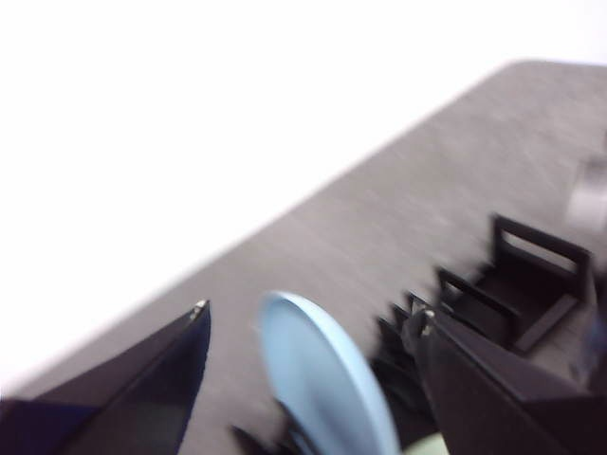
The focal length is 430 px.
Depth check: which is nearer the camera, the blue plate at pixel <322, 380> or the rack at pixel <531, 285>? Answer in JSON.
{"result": "blue plate"}
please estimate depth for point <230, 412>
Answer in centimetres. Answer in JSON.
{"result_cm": 52.5}
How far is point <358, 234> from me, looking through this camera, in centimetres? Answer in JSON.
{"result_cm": 71.0}
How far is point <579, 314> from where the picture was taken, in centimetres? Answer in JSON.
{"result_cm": 48.3}
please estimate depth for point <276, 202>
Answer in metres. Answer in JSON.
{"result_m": 0.818}
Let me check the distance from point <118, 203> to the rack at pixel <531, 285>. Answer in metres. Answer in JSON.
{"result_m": 0.592}
